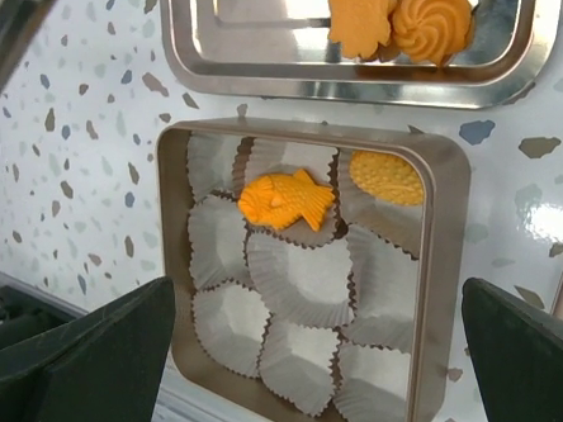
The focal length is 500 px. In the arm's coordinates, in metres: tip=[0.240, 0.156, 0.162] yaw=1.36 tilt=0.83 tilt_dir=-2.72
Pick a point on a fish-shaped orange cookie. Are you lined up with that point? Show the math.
Fish-shaped orange cookie: pixel (274, 202)
Where the gripper would land if it went straight down: (442, 221)
Error right in the picture ~ -0.113 m
Error up in the picture ~ -0.005 m (measured in the arm's xy plane; from this camera angle, the point appears above the landing spot)
Picture right, in the arm's axes = (cos(yaw), sin(yaw)) = (cos(1.36), sin(1.36)) = (0.209, 0.978)
Picture up, in the arm's axes = (-sin(yaw), cos(yaw)) = (-0.978, 0.209)
Move = error right * picture right + error up * picture up = -0.113 * (0.209, 0.978) + (-0.005) * (-0.978, 0.209) = (-0.019, -0.112) m
Target = tip + move = (0.240, 0.156) + (-0.019, -0.112) = (0.221, 0.044) m
Length of the move = sqrt((-0.019)**2 + (-0.112)**2) = 0.114 m
Lined up (within 0.02 m)? 0.114 >= 0.02, so no
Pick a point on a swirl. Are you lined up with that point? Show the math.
Swirl: pixel (434, 13)
Where the gripper would land if it went straight down: (442, 221)
Error right in the picture ~ -0.020 m
Error up in the picture ~ 0.098 m
Picture right, in the arm's axes = (cos(yaw), sin(yaw)) = (cos(1.36), sin(1.36)) = (0.209, 0.978)
Picture up, in the arm's axes = (-sin(yaw), cos(yaw)) = (-0.978, 0.209)
Move = error right * picture right + error up * picture up = -0.020 * (0.209, 0.978) + 0.098 * (-0.978, 0.209) = (-0.100, 0.001) m
Target = tip + move = (0.240, 0.156) + (-0.100, 0.001) = (0.140, 0.157) m
Length of the move = sqrt((-0.100)**2 + 0.001**2) = 0.100 m
Lined up (within 0.02 m)? 0.100 >= 0.02, so no
